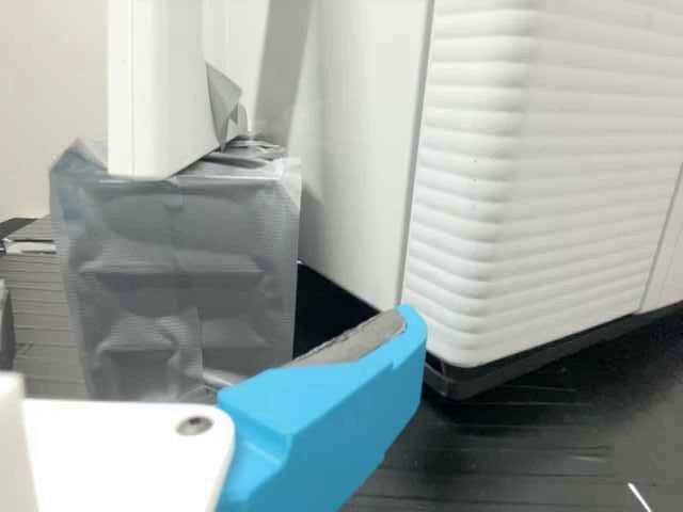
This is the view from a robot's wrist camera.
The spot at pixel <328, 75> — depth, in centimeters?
23.3

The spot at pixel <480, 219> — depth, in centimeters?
16.9

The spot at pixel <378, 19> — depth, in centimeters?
19.5

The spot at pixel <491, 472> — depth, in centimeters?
19.1

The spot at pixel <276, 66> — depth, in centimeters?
27.7

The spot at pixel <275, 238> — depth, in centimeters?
19.1

